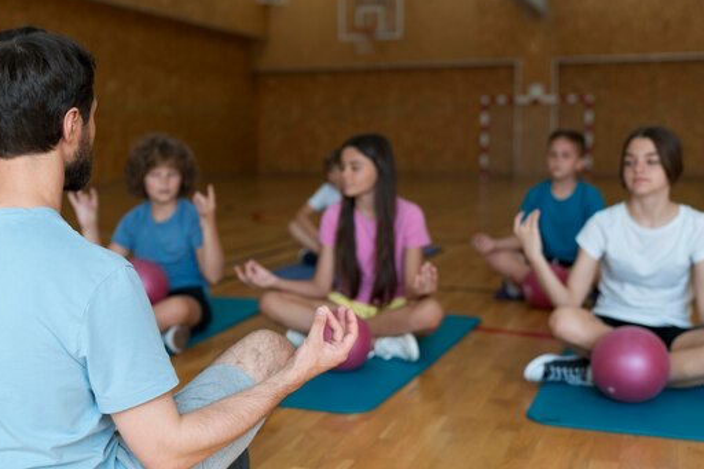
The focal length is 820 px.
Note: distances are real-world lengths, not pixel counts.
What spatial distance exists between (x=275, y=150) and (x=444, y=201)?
20.5 ft

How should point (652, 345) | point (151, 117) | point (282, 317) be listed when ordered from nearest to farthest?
point (652, 345) < point (282, 317) < point (151, 117)

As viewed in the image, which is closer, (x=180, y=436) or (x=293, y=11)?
(x=180, y=436)

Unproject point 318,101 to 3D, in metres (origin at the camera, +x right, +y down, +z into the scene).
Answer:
(-0.59, -2.34, 14.46)

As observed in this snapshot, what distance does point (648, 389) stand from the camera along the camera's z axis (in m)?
2.51

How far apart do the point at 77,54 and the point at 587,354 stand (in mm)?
2125

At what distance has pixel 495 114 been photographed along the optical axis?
13.4m

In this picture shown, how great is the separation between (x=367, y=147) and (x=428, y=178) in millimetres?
10343

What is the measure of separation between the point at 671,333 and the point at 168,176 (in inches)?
80.8

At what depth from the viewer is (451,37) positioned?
13.2 meters

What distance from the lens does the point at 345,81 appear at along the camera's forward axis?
14.2m

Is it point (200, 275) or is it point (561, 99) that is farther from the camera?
point (561, 99)

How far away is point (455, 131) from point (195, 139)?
14.1 ft

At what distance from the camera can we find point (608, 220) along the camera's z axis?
9.38ft

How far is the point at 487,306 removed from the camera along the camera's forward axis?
415 cm

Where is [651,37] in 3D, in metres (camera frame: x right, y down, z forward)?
(4.43, -2.91, 12.15)

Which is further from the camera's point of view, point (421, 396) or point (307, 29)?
point (307, 29)

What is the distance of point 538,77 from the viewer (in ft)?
42.0

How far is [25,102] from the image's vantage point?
110cm

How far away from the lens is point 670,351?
8.82 ft

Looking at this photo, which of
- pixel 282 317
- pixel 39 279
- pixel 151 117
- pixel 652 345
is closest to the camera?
pixel 39 279

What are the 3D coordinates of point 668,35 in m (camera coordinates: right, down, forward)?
(4.66, -2.93, 12.06)

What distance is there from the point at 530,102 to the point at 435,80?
1.69m
